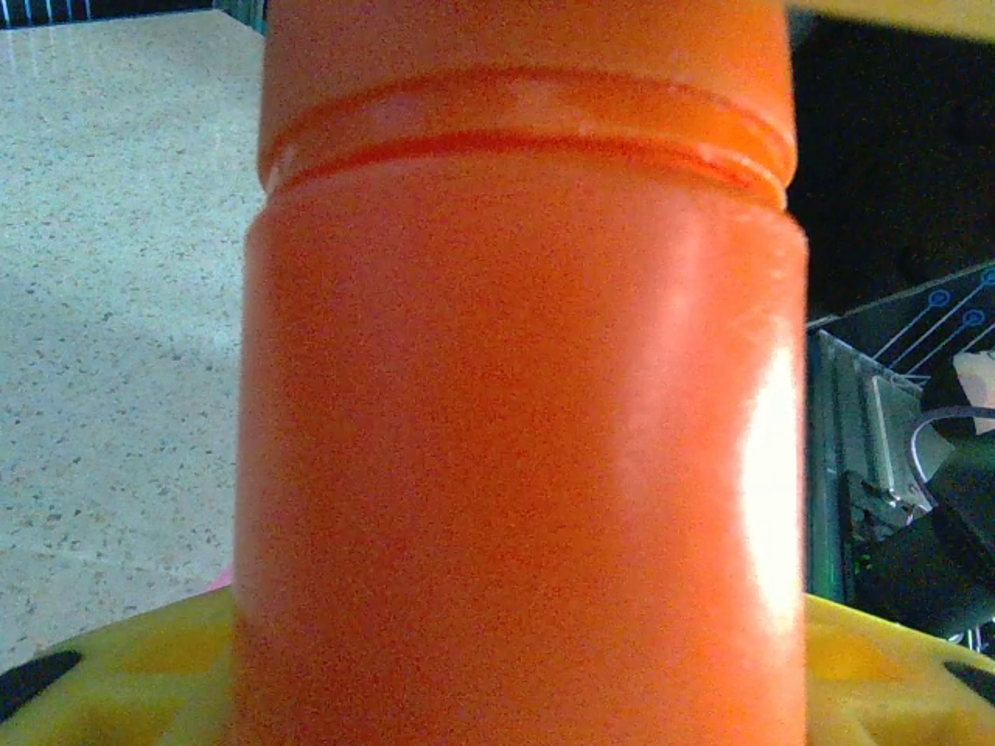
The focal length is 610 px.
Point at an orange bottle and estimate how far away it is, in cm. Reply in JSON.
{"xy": [520, 524], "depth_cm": 4.4}
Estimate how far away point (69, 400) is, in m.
0.282
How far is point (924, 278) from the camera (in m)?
0.095
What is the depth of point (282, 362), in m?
0.051
